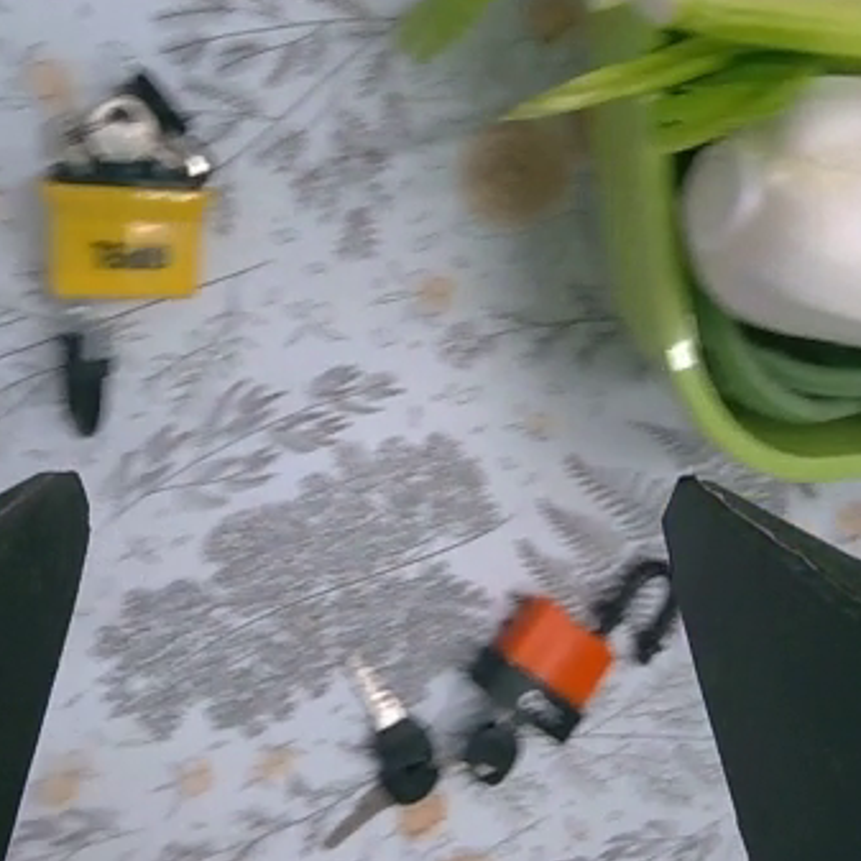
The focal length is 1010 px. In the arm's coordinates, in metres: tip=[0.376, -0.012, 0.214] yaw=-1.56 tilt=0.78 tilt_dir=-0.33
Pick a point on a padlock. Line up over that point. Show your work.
Padlock: pixel (545, 662)
Going straight down, the gripper lands at: (197, 348)
Gap right in the image ~ 0.123 m
Gap up in the image ~ -0.119 m
Image right, in the arm's axes = (cos(yaw), sin(yaw)) = (cos(-1.56), sin(-1.56)) = (0.011, -1.000)
Image up, in the arm's axes = (-sin(yaw), cos(yaw)) = (1.000, 0.011)
Move = gap right * image right + gap up * image up = 0.123 * (0.011, -1.000) + (-0.119) * (1.000, 0.011) = (-0.118, -0.124) m
Goal = tip + move = (0.376, -0.012) + (-0.118, -0.124) = (0.258, -0.136) m
Distance to move = sqrt((-0.118)**2 + (-0.124)**2) = 0.171 m
Already lined up (within 0.02 m)? 0.171 >= 0.02, so no
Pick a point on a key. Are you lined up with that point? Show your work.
Key: pixel (402, 747)
Going straight down, the gripper lands at: (197, 348)
Gap right in the image ~ 0.072 m
Gap up in the image ~ -0.152 m
Image right, in the arm's axes = (cos(yaw), sin(yaw)) = (cos(-1.56), sin(-1.56)) = (0.011, -1.000)
Image up, in the arm's axes = (-sin(yaw), cos(yaw)) = (1.000, 0.011)
Move = gap right * image right + gap up * image up = 0.072 * (0.011, -1.000) + (-0.152) * (1.000, 0.011) = (-0.151, -0.074) m
Goal = tip + move = (0.376, -0.012) + (-0.151, -0.074) = (0.225, -0.086) m
Distance to move = sqrt((-0.151)**2 + (-0.074)**2) = 0.168 m
Lined up (within 0.02 m)? 0.168 >= 0.02, so no
